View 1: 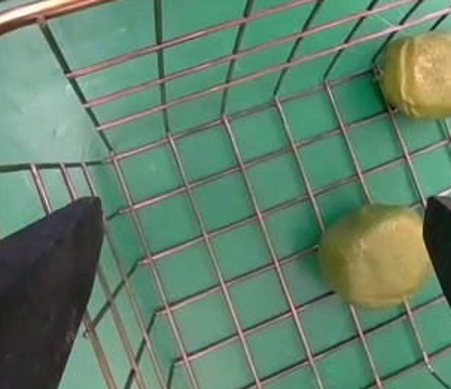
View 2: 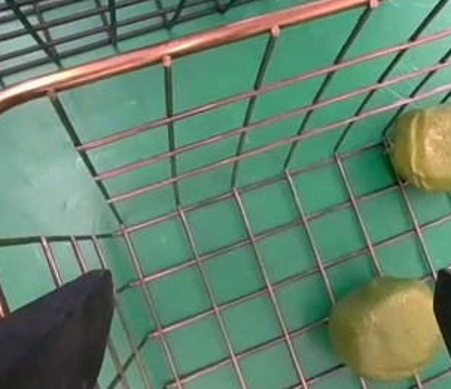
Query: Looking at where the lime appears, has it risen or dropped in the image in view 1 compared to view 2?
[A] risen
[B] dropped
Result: [A]
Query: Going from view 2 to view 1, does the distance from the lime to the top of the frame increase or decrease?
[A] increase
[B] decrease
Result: [B]
